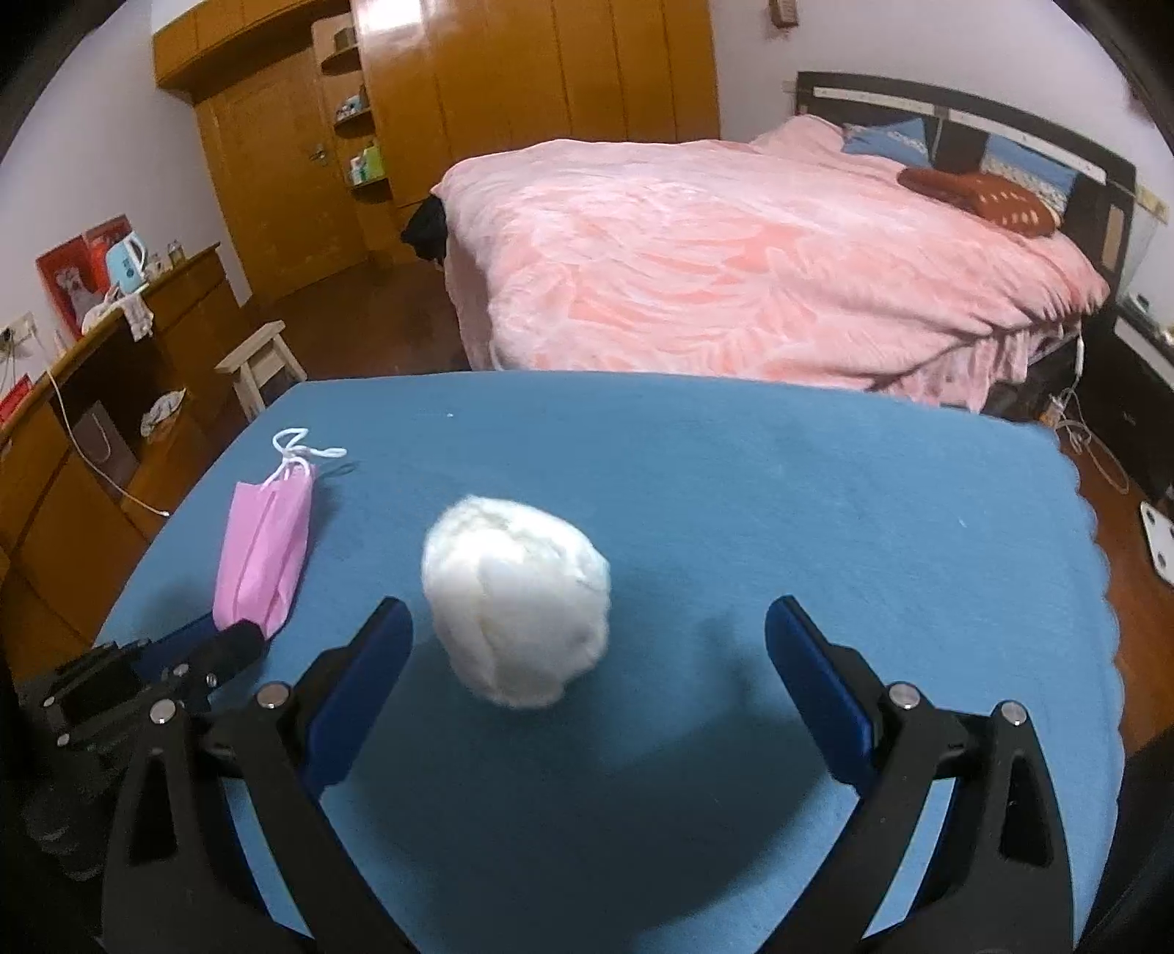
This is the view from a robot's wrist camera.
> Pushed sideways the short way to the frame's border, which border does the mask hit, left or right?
left
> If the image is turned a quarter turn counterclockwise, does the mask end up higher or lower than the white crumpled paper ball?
lower
